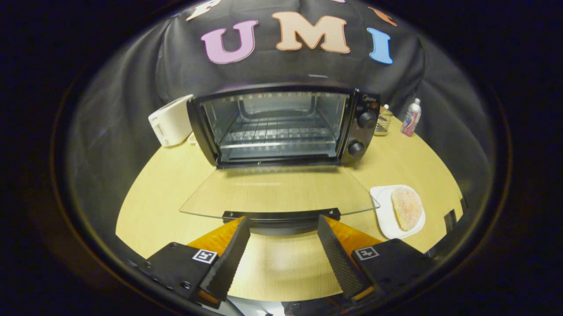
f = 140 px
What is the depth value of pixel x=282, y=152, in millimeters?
Estimated at 301 mm.

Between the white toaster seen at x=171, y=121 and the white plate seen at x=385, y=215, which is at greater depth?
I think the white toaster.

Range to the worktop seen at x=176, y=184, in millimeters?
The depth is 288 mm.

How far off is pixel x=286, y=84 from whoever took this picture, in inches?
Depth: 7.3 in.

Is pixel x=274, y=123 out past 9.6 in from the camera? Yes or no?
yes

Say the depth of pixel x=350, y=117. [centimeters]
Looks like 21.9 cm.

